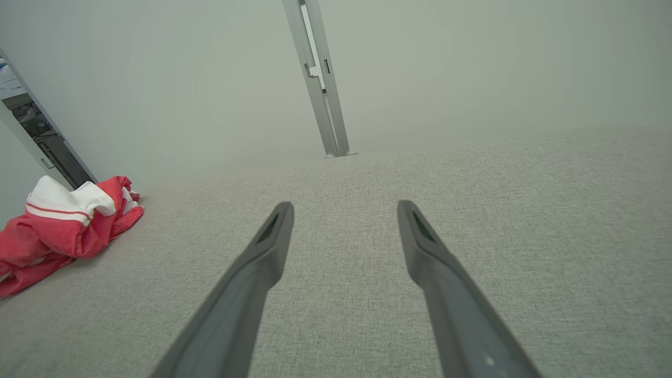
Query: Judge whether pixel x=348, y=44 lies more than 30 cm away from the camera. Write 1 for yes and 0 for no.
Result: 1
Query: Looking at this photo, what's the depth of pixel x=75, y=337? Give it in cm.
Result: 24.5 cm.
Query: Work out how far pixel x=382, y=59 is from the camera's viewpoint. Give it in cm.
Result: 63.6 cm.
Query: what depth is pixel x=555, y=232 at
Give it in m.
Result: 0.218 m.
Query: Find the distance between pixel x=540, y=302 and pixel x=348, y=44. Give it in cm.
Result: 63.6 cm.
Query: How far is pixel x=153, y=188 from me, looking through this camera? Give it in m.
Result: 0.540 m.
